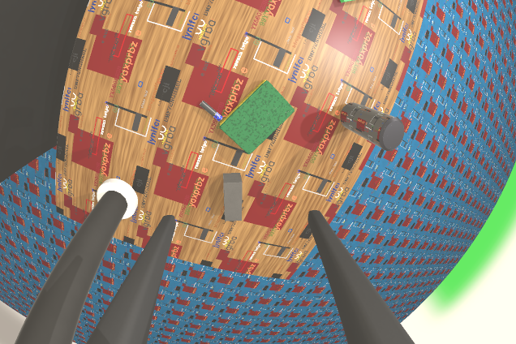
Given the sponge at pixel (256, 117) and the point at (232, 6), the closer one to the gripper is the sponge at pixel (256, 117).
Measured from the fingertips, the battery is 11.6 inches away.
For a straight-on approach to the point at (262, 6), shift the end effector 1.6 inches to the right and 6.5 inches up.
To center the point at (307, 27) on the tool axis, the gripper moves 4.8 inches to the right and 5.3 inches up.
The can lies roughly 11.6 inches from the fingertips.
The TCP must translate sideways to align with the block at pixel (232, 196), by 0.4 inches to the left.
